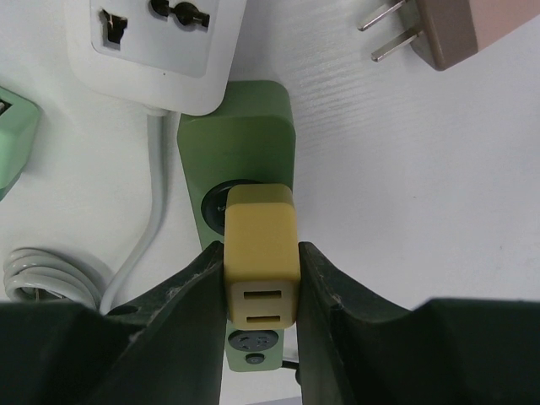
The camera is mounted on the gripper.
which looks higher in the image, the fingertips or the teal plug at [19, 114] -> The teal plug at [19, 114].
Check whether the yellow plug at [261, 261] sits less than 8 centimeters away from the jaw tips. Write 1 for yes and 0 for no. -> 1
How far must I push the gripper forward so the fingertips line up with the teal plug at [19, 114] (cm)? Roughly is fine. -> About 3 centimeters.
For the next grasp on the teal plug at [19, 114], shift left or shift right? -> Left.
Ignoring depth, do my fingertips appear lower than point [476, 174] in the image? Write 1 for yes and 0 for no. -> 1.
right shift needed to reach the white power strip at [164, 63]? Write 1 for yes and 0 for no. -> 0
